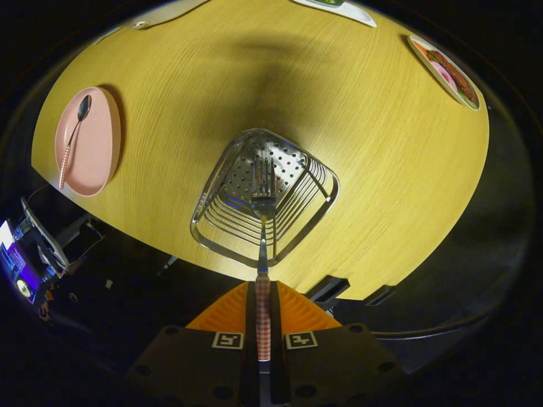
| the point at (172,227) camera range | 25.3 centimeters |
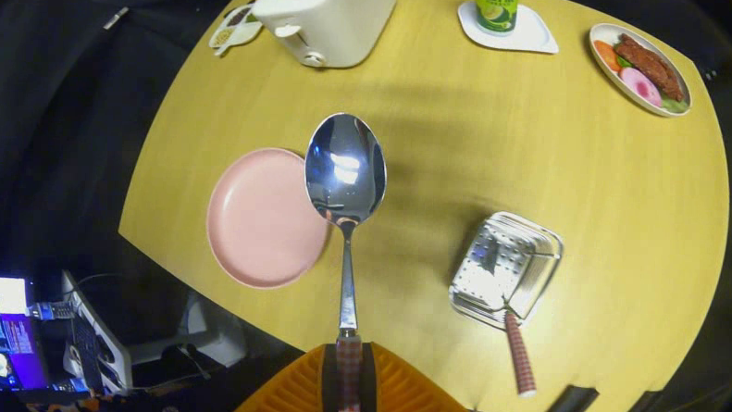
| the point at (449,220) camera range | 34.1 centimeters |
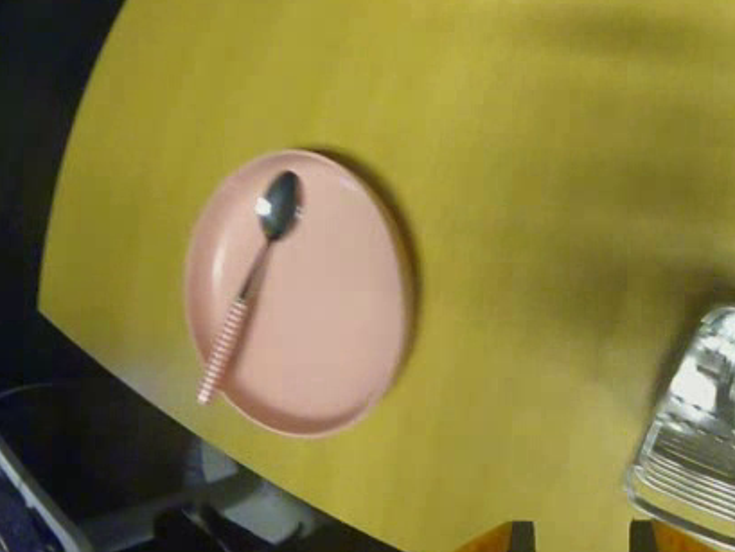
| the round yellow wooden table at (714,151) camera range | 26.9 centimeters |
